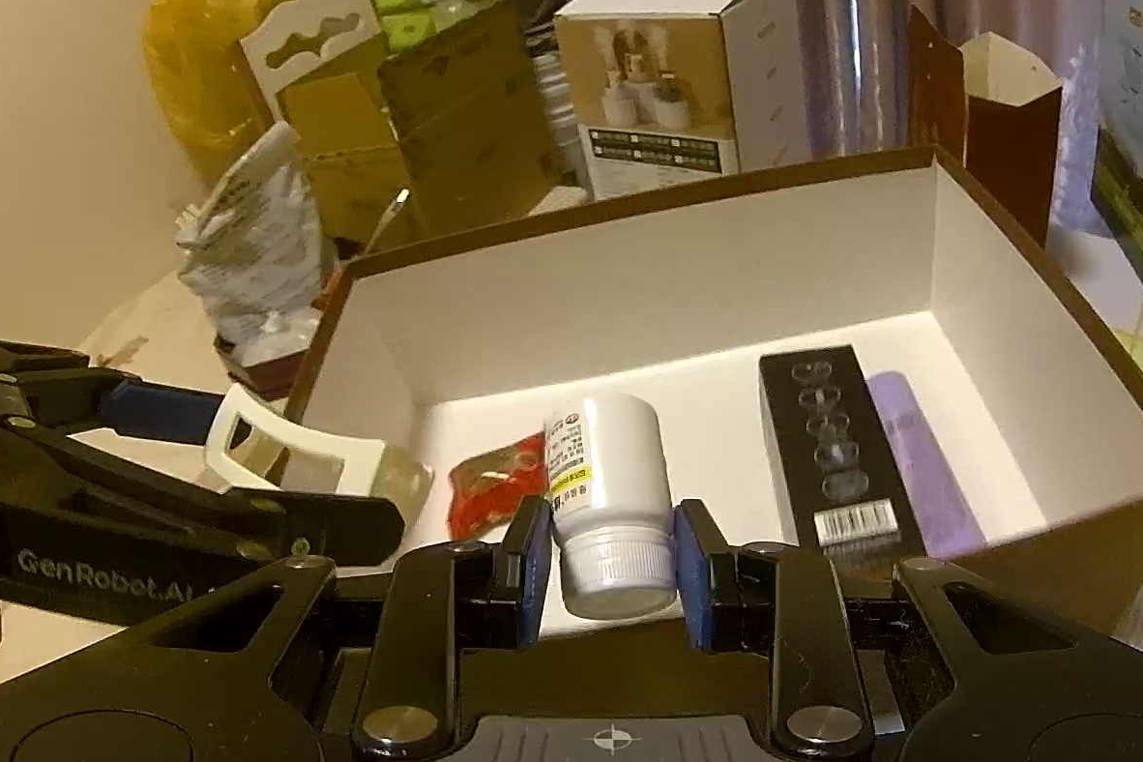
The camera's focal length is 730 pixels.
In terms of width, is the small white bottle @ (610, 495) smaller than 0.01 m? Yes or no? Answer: no
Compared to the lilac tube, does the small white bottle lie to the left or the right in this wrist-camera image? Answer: left
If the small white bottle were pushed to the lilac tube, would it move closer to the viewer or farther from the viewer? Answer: farther
